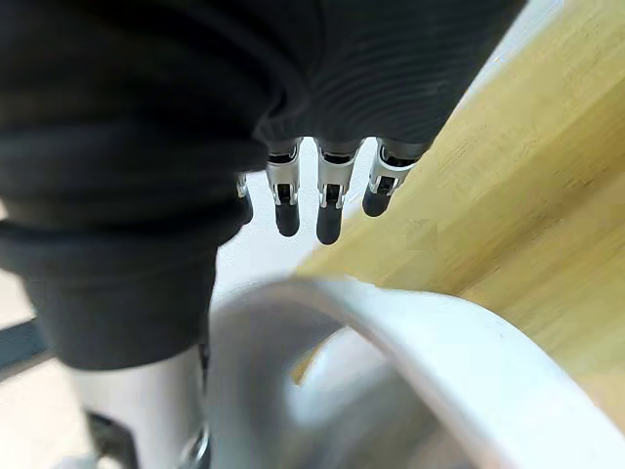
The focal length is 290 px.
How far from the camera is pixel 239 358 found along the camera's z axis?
127 mm

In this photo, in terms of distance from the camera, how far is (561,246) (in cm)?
16.9

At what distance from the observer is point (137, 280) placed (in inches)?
1.87

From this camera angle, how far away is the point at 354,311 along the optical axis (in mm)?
94

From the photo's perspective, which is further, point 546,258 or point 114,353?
point 546,258

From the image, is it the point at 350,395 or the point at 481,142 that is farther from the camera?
the point at 481,142

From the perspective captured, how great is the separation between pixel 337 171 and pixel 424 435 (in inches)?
4.61

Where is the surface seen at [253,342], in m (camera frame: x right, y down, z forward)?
(-0.022, 0.042, 0.128)

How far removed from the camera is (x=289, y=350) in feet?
0.48

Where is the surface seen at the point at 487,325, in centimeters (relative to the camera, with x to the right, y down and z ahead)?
(6.2, 2.7, 9.9)

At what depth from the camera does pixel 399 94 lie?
63 millimetres

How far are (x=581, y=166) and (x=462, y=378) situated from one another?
164mm

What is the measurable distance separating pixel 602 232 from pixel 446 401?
6.43 inches

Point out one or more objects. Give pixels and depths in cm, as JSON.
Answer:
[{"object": "wooden shelf", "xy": [546, 176], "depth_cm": 17.0}]

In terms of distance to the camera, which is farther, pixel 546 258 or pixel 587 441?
pixel 546 258

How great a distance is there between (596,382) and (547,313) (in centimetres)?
4.6

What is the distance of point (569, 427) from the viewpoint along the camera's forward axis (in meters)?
0.07

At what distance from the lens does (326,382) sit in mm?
156
